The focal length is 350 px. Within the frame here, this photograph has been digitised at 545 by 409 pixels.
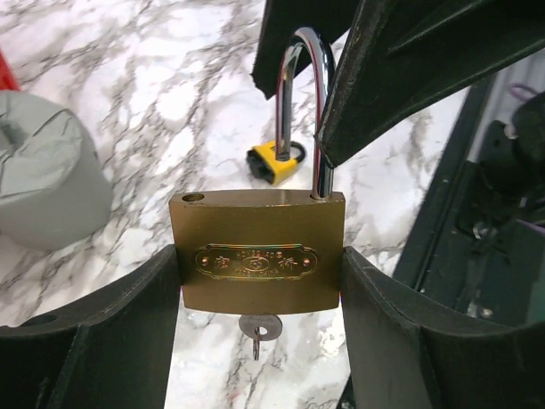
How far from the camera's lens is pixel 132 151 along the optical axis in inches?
16.20

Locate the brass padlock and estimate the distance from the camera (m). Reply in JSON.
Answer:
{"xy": [257, 251], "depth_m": 0.133}

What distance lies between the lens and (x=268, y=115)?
1.511ft

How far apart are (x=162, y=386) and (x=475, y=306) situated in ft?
1.26

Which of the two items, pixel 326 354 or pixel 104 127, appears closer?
pixel 326 354

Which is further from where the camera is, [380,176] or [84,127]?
[380,176]

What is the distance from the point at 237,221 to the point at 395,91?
7.1cm

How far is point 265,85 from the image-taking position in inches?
6.36

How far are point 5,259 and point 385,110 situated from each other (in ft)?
1.27

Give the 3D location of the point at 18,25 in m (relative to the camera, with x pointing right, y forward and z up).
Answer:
(-0.336, 0.466, 0.236)

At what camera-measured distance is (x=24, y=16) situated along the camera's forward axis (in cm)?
47.4

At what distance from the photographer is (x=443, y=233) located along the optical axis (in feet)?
1.39

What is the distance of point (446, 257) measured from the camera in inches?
16.09

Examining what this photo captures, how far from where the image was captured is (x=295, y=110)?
46.9 cm

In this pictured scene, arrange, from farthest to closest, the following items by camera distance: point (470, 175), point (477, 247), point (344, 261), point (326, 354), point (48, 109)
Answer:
point (470, 175) → point (477, 247) → point (326, 354) → point (48, 109) → point (344, 261)

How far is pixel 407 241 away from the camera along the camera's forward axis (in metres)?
0.41

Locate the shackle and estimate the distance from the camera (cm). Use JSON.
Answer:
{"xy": [282, 109], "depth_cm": 16.5}

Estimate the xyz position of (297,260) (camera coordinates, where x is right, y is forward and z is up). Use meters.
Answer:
(0.010, 0.134, -0.022)

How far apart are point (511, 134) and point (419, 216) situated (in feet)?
0.69
